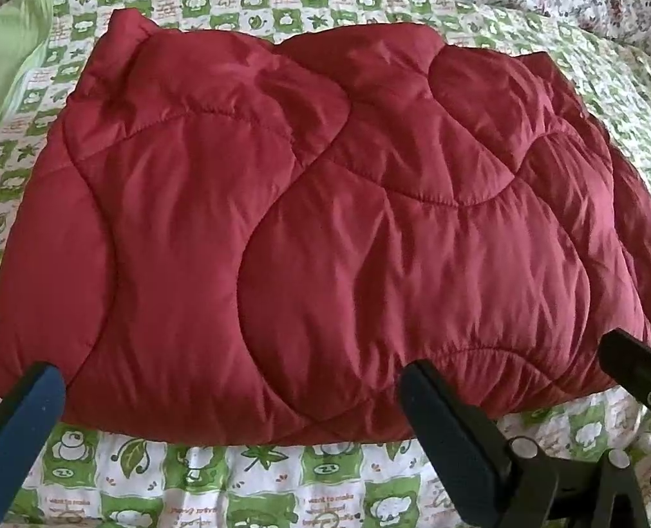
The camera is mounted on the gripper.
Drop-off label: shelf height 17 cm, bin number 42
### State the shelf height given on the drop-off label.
The shelf height is 17 cm.

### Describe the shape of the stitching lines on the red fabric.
The stitching lines are wavy curves.

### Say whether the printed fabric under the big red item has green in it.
Yes, its print has green in it.

### Tell me the distance from the viewpoint to point (x=266, y=393). I need it in mm.
165

### Which has the lower depth value, the point seen at (x=315, y=240) or point (x=389, y=456)?
point seen at (x=315, y=240)

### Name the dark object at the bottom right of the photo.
A black gripper finger

### Guess how far point (x=261, y=415) is from the lens. I need it in mm.
168

